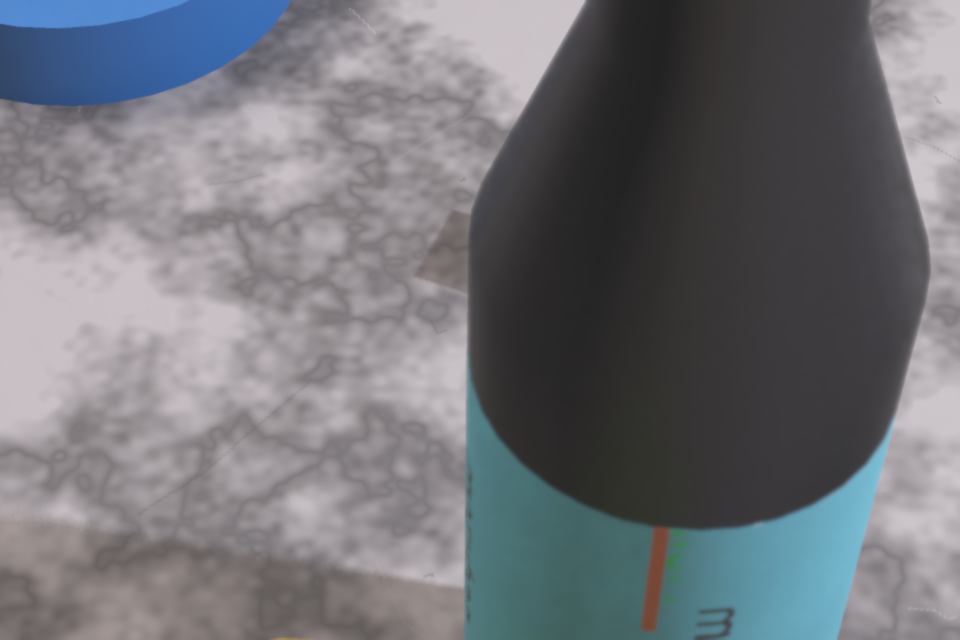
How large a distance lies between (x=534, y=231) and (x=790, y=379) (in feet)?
0.117

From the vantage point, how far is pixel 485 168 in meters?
0.473

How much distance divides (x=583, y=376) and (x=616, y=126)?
3.3 centimetres

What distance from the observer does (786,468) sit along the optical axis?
26.2 cm

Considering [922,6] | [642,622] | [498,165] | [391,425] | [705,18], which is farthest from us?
[922,6]

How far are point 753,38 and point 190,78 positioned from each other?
11.17 inches

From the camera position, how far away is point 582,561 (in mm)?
281

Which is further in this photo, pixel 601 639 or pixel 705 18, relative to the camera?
pixel 601 639

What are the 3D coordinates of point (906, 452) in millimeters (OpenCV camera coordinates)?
(86, 27, 422)

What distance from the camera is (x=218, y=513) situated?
16.14 inches

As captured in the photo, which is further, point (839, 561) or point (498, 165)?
point (839, 561)

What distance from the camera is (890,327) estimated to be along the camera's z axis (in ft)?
0.842

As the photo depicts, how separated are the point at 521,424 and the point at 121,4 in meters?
0.236

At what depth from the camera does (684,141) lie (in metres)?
0.234

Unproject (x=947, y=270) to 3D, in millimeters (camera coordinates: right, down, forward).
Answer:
(102, -11, 454)

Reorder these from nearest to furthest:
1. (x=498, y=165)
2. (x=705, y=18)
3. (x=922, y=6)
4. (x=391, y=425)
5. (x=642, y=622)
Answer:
1. (x=705, y=18)
2. (x=498, y=165)
3. (x=642, y=622)
4. (x=391, y=425)
5. (x=922, y=6)

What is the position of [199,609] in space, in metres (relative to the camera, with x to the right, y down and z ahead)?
(-0.053, 0.055, 0.396)

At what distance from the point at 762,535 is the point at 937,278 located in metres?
0.194

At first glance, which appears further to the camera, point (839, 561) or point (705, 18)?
point (839, 561)

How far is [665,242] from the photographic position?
9.48 inches

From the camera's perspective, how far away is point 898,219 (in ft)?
0.831

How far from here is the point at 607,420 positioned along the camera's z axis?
0.256 meters
